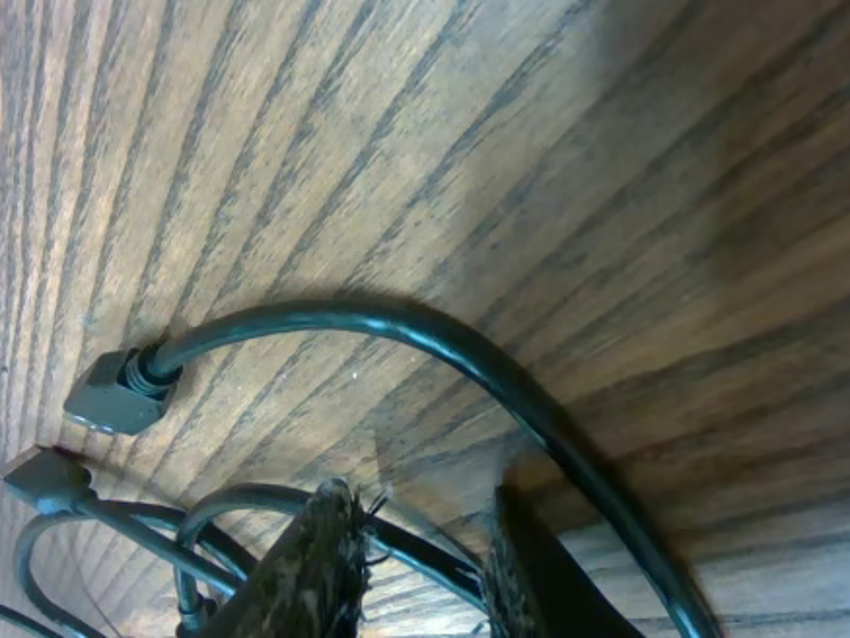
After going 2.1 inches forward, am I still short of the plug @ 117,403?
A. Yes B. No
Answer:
B. No
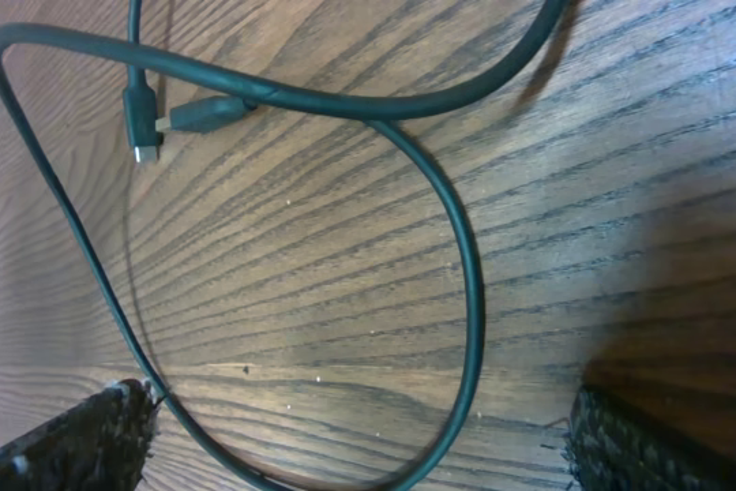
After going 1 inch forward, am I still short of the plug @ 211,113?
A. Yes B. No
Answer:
A. Yes
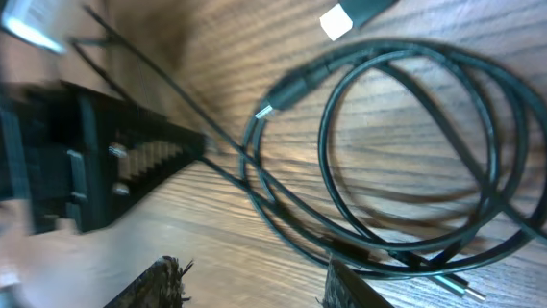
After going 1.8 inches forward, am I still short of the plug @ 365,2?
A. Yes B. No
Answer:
A. Yes
